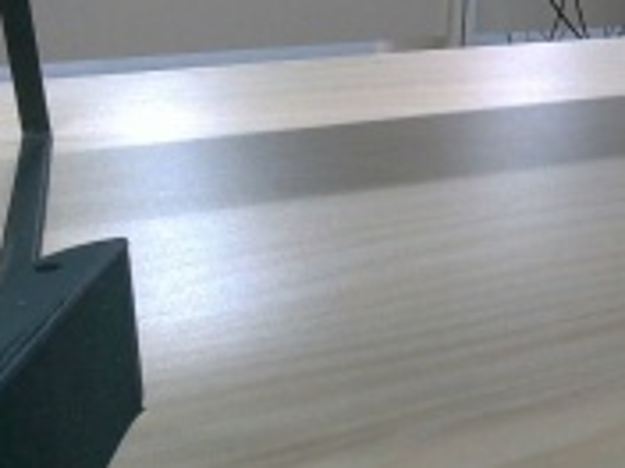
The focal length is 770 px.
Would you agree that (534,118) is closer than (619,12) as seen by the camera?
Yes

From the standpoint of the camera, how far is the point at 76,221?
27.2cm

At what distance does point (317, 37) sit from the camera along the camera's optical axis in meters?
1.376

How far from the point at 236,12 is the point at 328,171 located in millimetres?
1089

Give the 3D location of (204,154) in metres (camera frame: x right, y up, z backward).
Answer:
(-0.043, 0.033, -0.319)

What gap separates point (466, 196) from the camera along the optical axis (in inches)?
10.93

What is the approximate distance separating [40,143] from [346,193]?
0.139 meters

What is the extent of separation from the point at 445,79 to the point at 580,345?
232mm

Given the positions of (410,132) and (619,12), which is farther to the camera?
(619,12)

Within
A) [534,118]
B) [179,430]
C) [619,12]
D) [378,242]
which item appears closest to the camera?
[179,430]

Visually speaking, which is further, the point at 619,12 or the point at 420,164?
the point at 619,12

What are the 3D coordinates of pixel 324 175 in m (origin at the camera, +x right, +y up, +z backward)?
(0.006, 0.023, -0.298)

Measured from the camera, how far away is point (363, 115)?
35.5cm

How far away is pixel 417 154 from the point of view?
1.022 ft

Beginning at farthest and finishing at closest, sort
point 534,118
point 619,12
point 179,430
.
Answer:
point 619,12 → point 534,118 → point 179,430

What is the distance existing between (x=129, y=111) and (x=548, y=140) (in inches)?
7.60

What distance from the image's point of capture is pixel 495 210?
26.6 cm

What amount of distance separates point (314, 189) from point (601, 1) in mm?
1418

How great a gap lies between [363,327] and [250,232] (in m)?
0.067

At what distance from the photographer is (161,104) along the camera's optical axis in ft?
1.243

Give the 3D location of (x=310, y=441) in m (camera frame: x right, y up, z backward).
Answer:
(0.000, -0.046, -0.172)

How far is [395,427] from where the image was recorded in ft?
0.570

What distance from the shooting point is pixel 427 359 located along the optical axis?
195 mm
